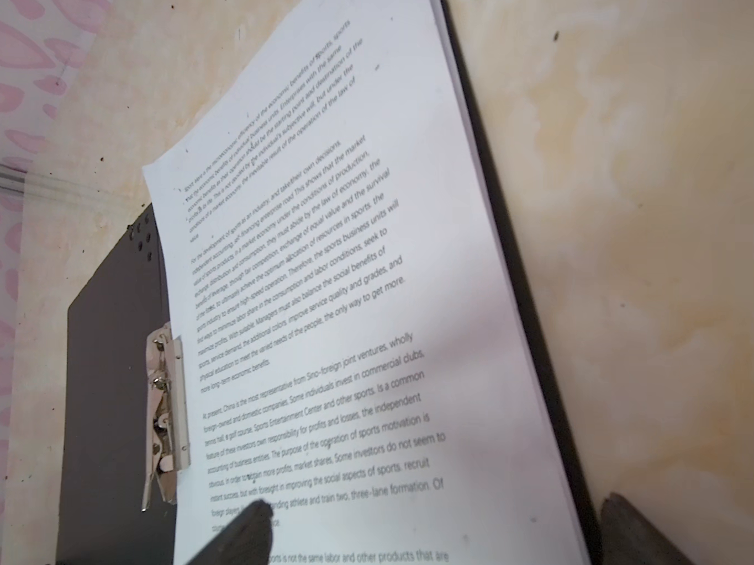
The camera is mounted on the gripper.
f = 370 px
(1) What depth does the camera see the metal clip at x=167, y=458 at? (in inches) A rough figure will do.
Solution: The depth is 8 in.
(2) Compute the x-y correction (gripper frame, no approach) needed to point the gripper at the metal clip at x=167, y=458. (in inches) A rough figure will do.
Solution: Move 6 in to the left and 3 in down.
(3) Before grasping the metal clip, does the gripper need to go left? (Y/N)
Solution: Y
